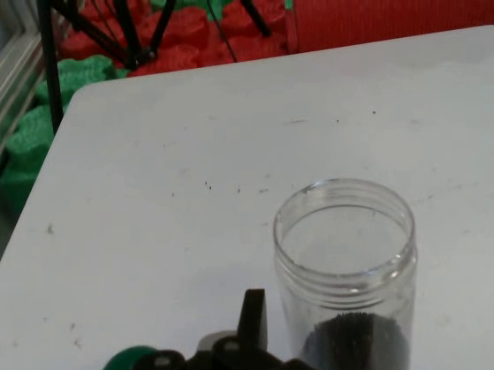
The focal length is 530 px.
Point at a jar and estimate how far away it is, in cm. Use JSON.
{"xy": [345, 231], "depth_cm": 26.2}
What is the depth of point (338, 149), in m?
0.578
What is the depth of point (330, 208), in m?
0.256
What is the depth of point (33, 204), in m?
0.575
